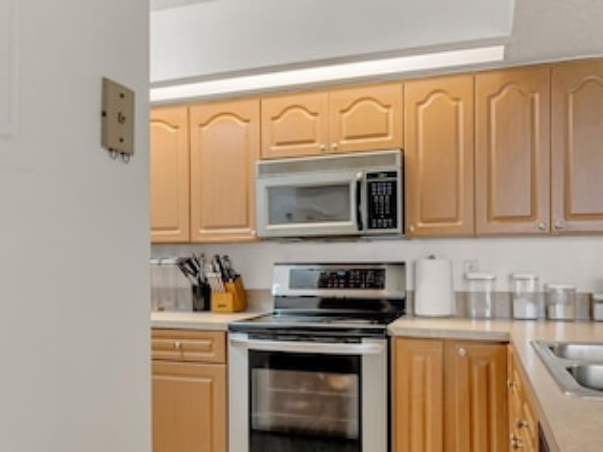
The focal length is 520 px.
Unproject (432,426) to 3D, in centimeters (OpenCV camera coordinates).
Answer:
(56, 85, 213)

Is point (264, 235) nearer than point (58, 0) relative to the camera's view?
No

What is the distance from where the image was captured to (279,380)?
238 cm

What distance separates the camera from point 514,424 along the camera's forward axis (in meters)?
1.60

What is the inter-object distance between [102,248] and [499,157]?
6.41 ft

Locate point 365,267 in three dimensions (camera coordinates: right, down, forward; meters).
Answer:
(0.35, 0.23, 2.79)

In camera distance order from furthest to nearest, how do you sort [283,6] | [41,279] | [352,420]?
1. [283,6]
2. [352,420]
3. [41,279]

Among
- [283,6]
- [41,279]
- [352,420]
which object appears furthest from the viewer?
[283,6]

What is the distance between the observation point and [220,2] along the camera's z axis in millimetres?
2848

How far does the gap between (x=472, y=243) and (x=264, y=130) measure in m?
1.25

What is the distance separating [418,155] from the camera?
2581 mm

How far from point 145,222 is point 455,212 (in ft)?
5.55

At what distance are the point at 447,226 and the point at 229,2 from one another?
1595 millimetres

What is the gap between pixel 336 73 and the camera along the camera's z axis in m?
2.73

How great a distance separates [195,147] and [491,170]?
1579 mm

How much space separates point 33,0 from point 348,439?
196cm

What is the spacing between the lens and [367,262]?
2.86 metres

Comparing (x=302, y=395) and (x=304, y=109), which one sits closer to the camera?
(x=302, y=395)

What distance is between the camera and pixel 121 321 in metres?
1.11

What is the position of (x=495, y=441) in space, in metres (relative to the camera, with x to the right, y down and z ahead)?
(0.79, 0.88, 2.03)

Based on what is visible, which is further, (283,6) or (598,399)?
(283,6)

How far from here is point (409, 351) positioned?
220 cm

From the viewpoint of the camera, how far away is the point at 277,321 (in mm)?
2557
